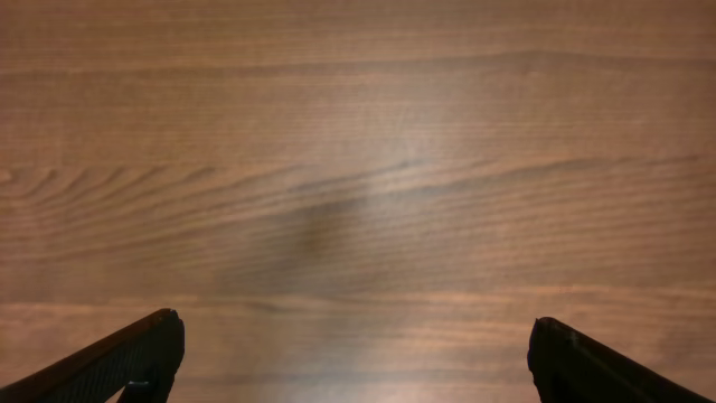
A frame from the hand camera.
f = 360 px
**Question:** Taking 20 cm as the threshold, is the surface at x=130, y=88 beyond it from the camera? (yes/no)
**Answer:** yes

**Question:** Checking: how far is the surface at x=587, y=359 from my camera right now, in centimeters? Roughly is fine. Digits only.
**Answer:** 7

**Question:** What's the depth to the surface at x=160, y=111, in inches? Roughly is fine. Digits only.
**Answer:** 13

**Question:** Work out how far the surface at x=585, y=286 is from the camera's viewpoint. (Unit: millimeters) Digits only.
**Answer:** 336

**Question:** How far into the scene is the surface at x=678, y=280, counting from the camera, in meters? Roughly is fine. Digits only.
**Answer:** 0.34

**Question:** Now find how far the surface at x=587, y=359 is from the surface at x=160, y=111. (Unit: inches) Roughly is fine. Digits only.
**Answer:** 14

